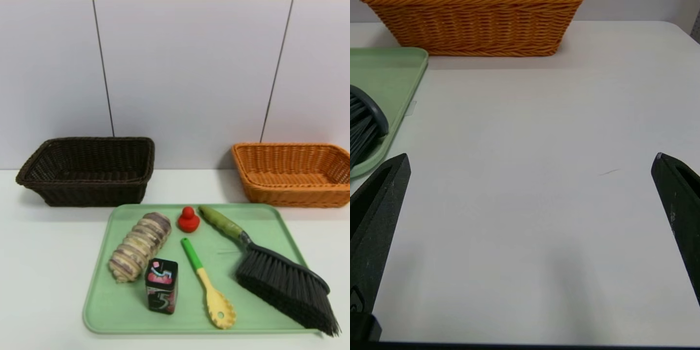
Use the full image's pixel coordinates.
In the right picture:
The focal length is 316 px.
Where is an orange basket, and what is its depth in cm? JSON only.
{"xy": [475, 26], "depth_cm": 41.7}
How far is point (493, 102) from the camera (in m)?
0.36
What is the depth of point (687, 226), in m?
0.09
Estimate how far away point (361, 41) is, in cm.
50.6
